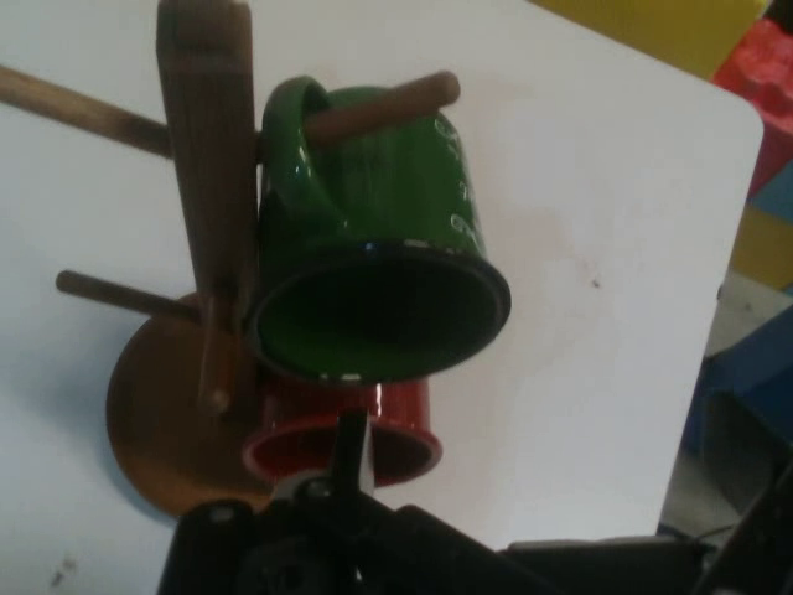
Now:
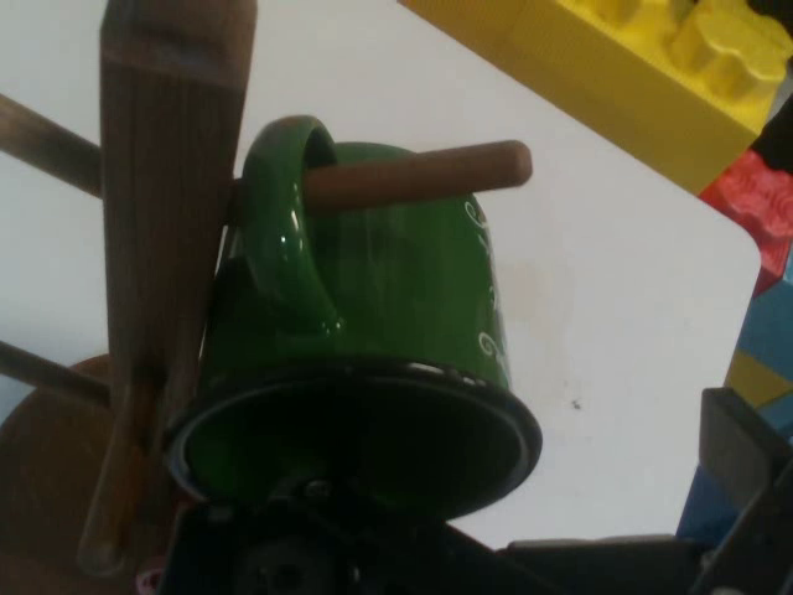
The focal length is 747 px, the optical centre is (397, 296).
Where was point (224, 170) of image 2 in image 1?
[248, 127]
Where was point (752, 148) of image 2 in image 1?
[766, 16]
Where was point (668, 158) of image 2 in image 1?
[680, 40]
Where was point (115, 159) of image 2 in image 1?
[178, 131]
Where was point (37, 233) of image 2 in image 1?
[112, 204]
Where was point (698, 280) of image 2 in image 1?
[703, 155]
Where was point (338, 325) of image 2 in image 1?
[346, 223]
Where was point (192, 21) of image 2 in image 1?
[211, 36]
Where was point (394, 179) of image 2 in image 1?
[365, 113]
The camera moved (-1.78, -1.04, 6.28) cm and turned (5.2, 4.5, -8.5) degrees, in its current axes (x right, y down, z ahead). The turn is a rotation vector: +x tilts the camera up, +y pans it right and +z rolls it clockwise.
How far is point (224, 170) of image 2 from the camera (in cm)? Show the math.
In image 1: (248, 127)
Lens distortion: small
Without the rotation = (248, 127) rotated by (-5.2, -4.5, 8.5) degrees = (211, 170)
Parallax in x = 211 - 224 = -13 px
Pixels from centre = 211 - 397 = -186 px
Depth = (focal length × move right - pixels from centre × move ahead) / parallax = (747 × (-1.78) - (-186) × 6.28) / (-13) = (-1329.66 - (-1168.08)) / (-13) = -161.58 / (-13) = 12.4 cm
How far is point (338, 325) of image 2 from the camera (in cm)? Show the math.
In image 1: (346, 223)
Lens distortion: small
Without the rotation = (346, 223) rotated by (-5.2, -4.5, 8.5) degrees = (294, 279)
Parallax in y = 279 - 325 = -46 px
Pixels from centre = 279 - 296 = -17 px
Depth = (focal length × move down - pixels from centre × move ahead) / parallax = (747 × (-1.04) - (-17) × 6.28) / (-46) = (-776.88 - (-106.76)) / (-46) = -670.12 / (-46) = 14.6 cm
